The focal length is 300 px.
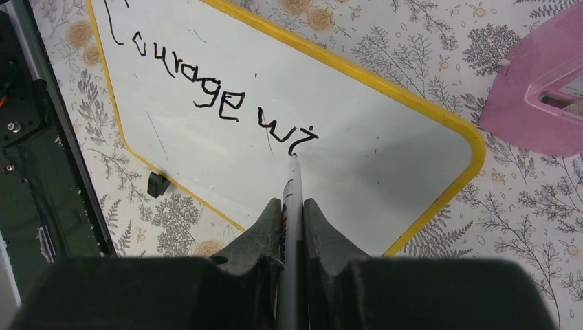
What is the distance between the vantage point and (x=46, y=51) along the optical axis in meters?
0.416

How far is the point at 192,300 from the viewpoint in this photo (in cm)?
3.2

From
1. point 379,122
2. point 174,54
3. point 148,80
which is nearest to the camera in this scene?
point 379,122

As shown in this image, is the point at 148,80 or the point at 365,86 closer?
the point at 365,86

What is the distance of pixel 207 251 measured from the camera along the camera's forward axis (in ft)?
1.123

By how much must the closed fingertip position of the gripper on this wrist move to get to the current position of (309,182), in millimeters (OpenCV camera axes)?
(12, -8, 68)

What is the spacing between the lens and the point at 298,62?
169mm

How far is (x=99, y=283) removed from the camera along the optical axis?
32 millimetres

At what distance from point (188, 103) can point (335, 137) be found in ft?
0.421

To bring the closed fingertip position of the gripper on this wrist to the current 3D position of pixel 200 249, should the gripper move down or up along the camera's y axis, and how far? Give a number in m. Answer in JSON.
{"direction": "down", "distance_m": 0.075}

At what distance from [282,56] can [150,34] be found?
11.3cm

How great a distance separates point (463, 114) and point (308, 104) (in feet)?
0.727

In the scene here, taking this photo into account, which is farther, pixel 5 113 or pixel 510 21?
pixel 5 113

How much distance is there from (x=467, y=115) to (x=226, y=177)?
260mm

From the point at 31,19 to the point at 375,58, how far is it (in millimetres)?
489

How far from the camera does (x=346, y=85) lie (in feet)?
0.530

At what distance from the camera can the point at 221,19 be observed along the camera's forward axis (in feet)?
0.584

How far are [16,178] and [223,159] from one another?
0.336m

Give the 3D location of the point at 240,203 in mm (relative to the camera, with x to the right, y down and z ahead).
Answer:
(-52, 34, 285)

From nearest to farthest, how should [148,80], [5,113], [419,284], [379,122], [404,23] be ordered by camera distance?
[419,284], [379,122], [148,80], [404,23], [5,113]

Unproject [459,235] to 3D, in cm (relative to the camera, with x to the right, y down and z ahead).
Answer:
(17.0, 6.9, 30.3)

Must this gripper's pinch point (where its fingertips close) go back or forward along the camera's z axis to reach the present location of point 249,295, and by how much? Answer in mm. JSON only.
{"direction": "back", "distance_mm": 100}

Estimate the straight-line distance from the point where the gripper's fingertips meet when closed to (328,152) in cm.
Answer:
5.7

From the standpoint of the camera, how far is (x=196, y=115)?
24.1cm

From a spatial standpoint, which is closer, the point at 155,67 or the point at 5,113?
the point at 155,67

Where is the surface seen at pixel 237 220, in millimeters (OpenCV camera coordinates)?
(-59, 54, 308)

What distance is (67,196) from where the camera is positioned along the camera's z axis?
379 mm
